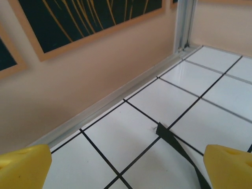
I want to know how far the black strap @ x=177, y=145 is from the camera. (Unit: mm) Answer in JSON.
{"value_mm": 225}
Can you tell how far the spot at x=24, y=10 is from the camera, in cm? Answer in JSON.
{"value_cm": 21.3}
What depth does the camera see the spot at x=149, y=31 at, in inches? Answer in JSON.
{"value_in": 15.5}
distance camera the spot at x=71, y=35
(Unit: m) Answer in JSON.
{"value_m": 0.269}
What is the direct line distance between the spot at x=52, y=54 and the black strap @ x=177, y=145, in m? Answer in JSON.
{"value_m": 0.246}
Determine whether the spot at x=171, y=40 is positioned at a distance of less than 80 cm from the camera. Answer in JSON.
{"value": true}
